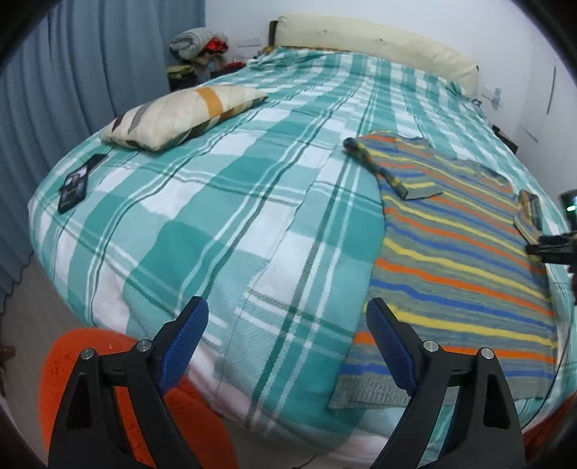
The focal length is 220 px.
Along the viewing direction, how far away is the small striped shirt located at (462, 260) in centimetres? Looking through the camera, the small striped shirt located at (462, 260) is about 20.3 cm away.
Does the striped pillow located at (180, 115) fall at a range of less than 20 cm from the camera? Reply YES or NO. NO
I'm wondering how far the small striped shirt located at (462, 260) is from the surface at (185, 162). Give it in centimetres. The vector from the surface at (185, 162) to the small striped shirt located at (462, 260) has a length of 42.3 cm.
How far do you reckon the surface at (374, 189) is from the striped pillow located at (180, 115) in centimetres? The real-world distance between the surface at (374, 189) and the striped pillow located at (180, 115) is approximately 38.9 cm.
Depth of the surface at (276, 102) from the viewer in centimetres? Seen from the camera, the surface at (276, 102) lies at a depth of 55.7 cm.
